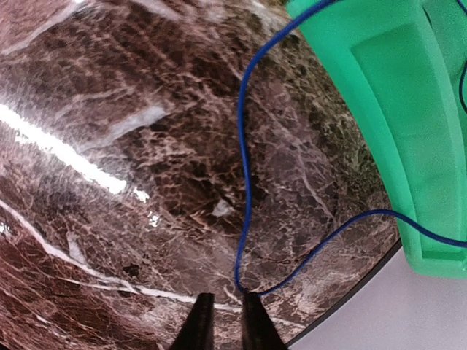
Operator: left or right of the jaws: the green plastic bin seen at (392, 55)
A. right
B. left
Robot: A
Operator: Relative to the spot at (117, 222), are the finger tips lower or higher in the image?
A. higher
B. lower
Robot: B
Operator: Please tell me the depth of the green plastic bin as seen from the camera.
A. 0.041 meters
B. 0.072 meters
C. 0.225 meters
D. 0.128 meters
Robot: A
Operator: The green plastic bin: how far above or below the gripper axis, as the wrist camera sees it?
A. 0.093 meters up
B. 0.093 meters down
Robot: A
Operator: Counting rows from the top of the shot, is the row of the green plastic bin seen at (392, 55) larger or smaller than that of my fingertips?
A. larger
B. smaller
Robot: B
